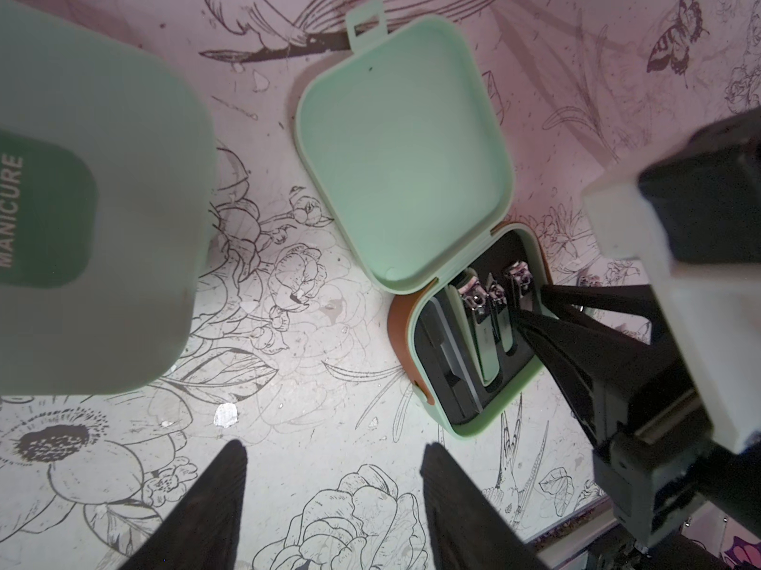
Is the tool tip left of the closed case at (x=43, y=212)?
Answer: No.
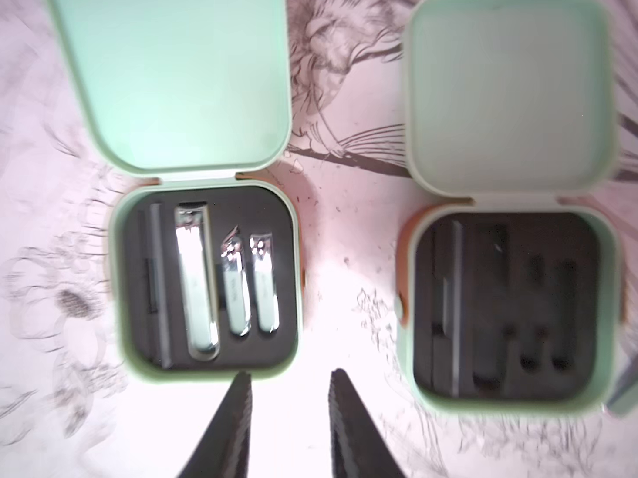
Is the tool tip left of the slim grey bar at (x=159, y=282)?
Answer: No.
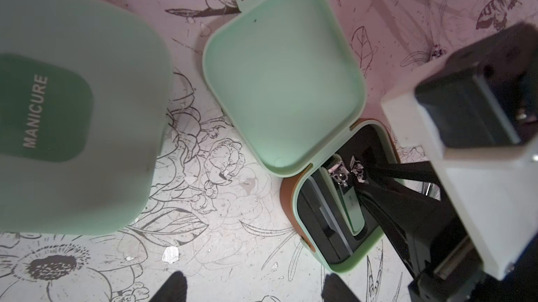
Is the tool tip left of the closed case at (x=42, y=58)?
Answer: No.
